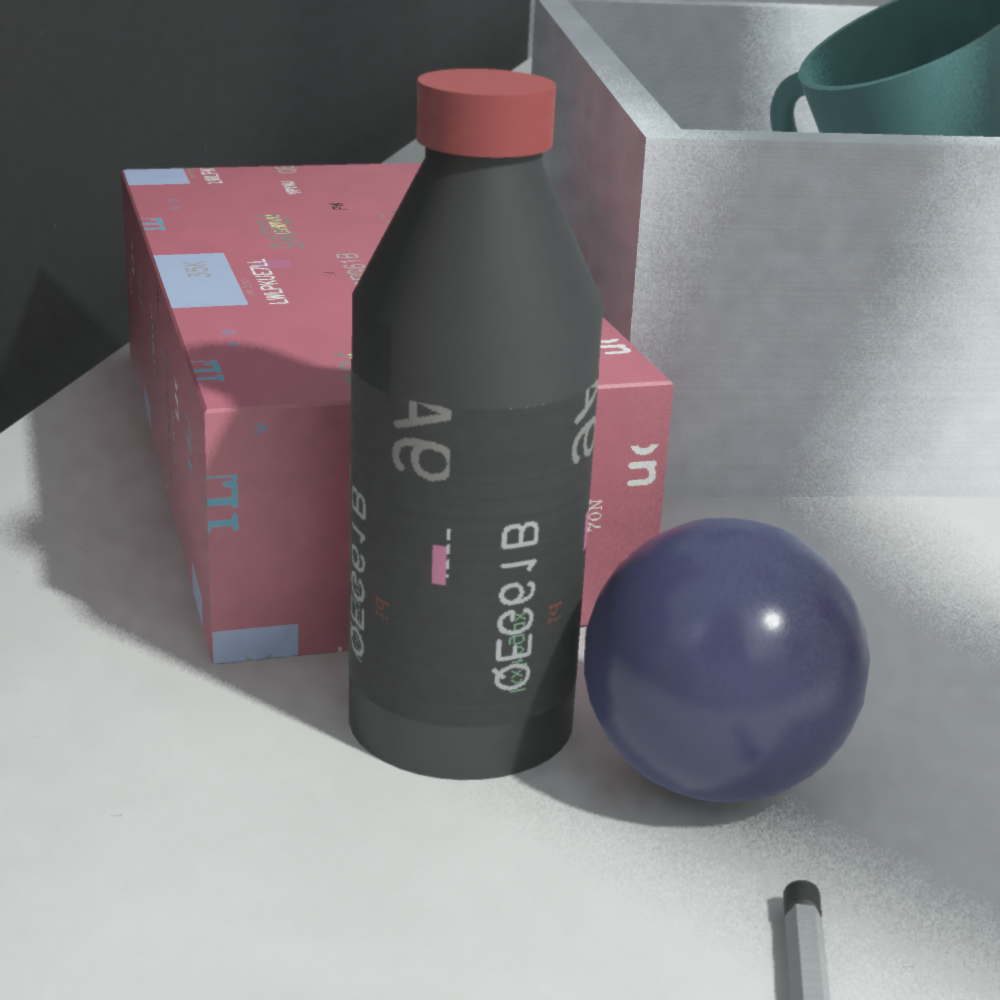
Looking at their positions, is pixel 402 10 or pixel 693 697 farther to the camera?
pixel 402 10

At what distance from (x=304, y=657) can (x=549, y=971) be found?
0.139m

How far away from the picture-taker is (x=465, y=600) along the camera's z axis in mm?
384

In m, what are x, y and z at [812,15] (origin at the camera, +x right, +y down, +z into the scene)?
(0.146, -0.226, 0.785)

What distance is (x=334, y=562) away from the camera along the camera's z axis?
17.55 inches

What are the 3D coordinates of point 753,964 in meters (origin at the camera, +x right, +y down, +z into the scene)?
(0.053, 0.096, 0.348)

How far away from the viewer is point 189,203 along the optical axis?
596mm

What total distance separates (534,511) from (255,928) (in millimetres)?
109

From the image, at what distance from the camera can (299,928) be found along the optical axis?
1.156ft

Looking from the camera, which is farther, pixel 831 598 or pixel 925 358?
pixel 925 358

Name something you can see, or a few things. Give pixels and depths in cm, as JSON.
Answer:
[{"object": "ball", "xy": [726, 660], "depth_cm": 36.4}]

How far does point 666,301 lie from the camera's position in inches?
21.02

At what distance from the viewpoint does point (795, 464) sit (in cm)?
56.2

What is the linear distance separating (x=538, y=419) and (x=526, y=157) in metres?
0.057

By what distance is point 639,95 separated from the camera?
57.2cm

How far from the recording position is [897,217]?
529 mm

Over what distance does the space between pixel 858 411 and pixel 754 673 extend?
8.42 inches

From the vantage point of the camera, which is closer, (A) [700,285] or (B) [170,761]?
(B) [170,761]
